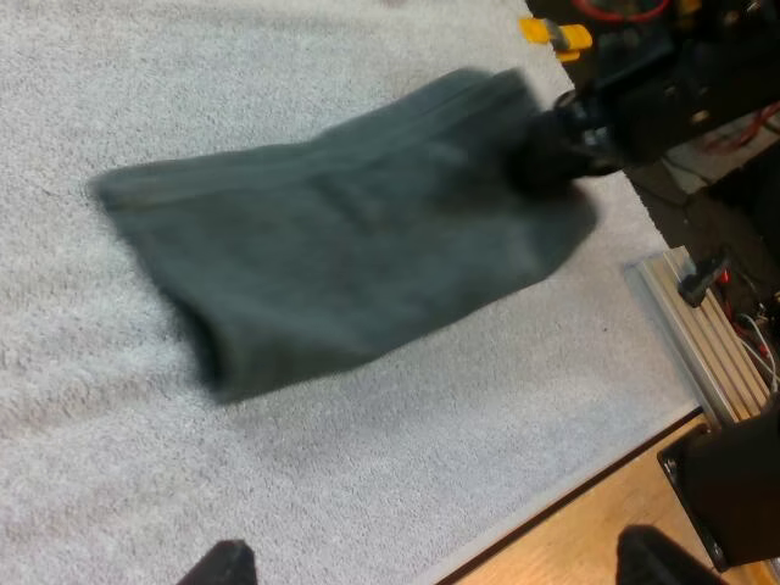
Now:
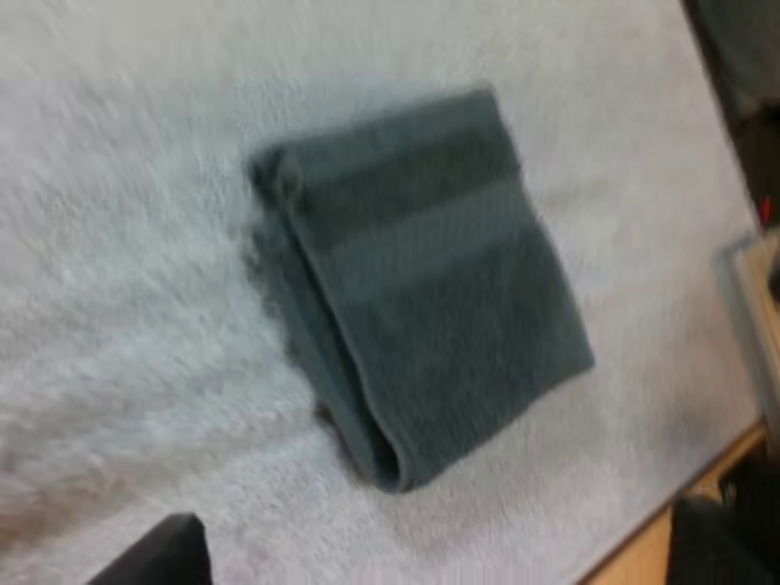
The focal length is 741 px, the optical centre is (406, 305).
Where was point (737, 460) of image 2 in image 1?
[676, 436]
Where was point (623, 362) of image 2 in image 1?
[539, 347]
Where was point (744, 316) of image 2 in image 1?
[660, 315]
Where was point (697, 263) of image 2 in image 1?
[607, 274]
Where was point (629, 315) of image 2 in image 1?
[541, 311]
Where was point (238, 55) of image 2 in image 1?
[174, 124]
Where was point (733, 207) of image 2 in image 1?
[638, 232]
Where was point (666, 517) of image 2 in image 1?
[602, 477]
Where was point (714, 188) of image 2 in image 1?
[616, 217]
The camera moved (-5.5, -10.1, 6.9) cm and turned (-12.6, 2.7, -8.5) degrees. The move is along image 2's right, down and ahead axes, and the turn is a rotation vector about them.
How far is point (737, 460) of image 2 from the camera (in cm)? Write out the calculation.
Match in image 1: (676, 436)
Lens distortion: small
With the camera's turn undone = (676, 436) rotated by (12.6, -2.7, 8.5) degrees = (623, 306)
Disparity in y = 306 - 460 = -154 px
Pixels from centre = 306 - 305 = 1 px
Depth = (focal length * move down - pixels from centre * move ahead) / disparity = (741 * (-10.1) - 1 * 6.9) / (-154) = (-7484.1 - 6.9) / (-154) = -7491 / (-154) = 48.6 cm
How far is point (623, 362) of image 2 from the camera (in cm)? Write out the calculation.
Match in image 1: (539, 347)
Lens distortion: small
With the camera's turn undone = (539, 347) rotated by (12.6, -2.7, 8.5) degrees = (509, 201)
Disparity in y = 201 - 362 = -161 px
Pixels from centre = 201 - 305 = -104 px
Depth = (focal length * move down - pixels from centre * move ahead) / disparity = (741 * (-10.1) - (-104) * 6.9) / (-161) = (-7484.1 - (-717.6)) / (-161) = -6766.5 / (-161) = 42.0 cm
